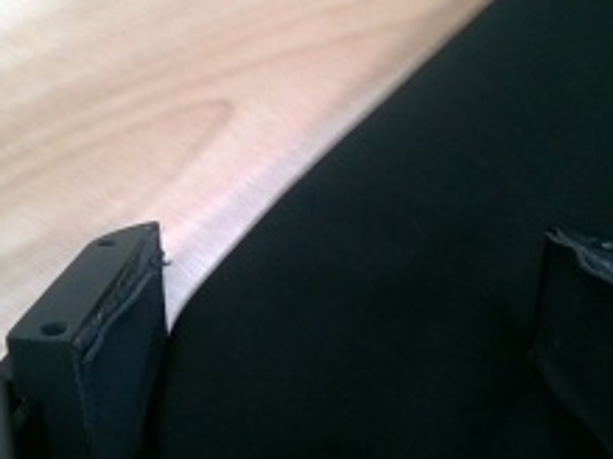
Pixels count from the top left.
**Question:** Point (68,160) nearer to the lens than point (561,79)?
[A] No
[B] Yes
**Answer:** B

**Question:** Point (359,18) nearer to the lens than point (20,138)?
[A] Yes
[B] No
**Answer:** B

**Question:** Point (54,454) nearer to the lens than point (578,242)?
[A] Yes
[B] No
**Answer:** A

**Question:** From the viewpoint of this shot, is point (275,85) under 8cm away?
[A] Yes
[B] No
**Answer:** B

